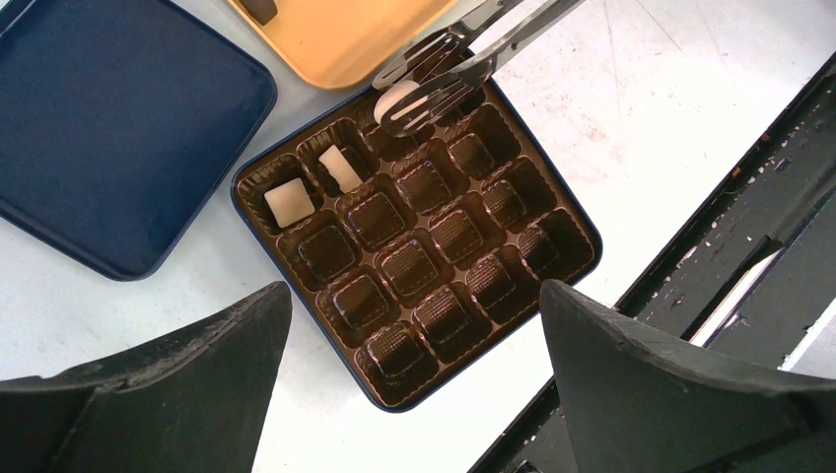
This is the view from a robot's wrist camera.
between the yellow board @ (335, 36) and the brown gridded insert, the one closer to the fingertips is the brown gridded insert.
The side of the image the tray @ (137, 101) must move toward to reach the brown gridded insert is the right.
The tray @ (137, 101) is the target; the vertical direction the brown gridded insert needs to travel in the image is up.
